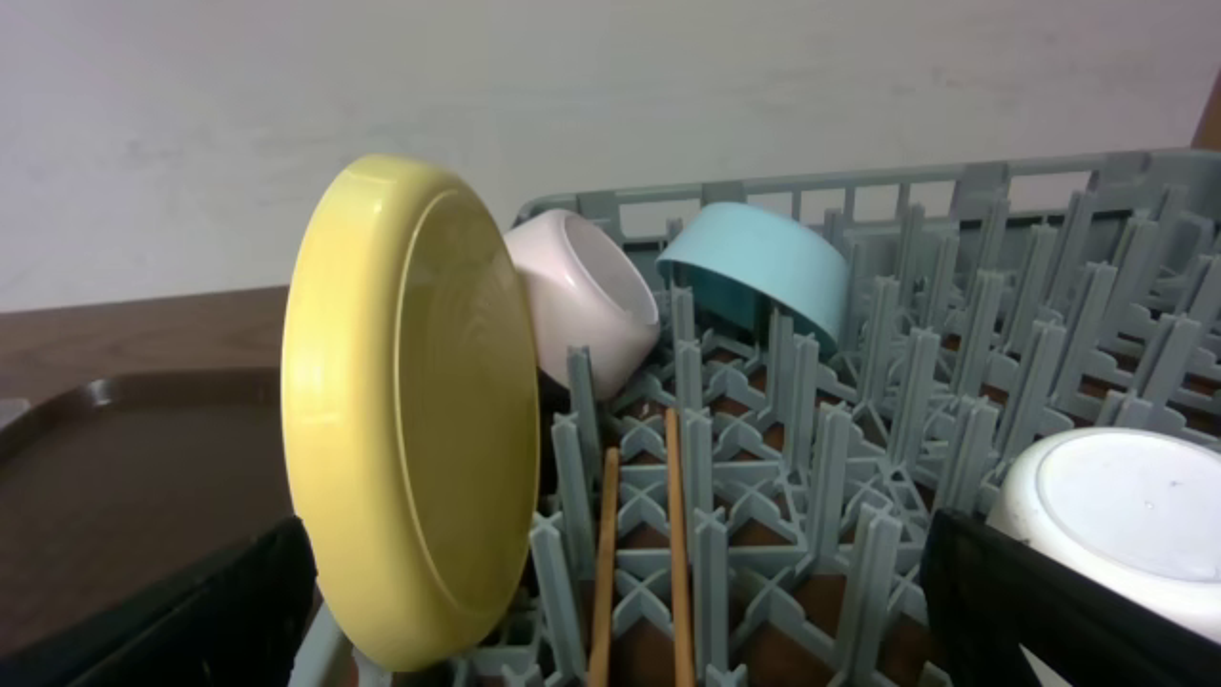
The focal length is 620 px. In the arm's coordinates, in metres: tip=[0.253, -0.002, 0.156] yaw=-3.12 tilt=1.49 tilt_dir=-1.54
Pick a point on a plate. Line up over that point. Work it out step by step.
Plate: pixel (411, 403)
Where the gripper would land: below the image
Error right in the image: about -0.055 m
Error up in the image: about 0.073 m
Image right, in the arm's axes = (cos(yaw), sin(yaw)) = (cos(-3.12), sin(-3.12)) = (-1.000, -0.022)
Image up, in the arm's axes = (-sin(yaw), cos(yaw)) = (0.022, -1.000)
Move = error right * image right + error up * image up = -0.055 * (-1.000, -0.022) + 0.073 * (0.022, -1.000) = (0.057, -0.072) m
Goal = tip + move = (0.253, -0.002) + (0.057, -0.072) = (0.310, -0.074) m
Distance to move = sqrt(0.057^2 + (-0.072)^2) = 0.092 m
Lined up before the move (within 0.02 m)? 0.092 >= 0.02, so no
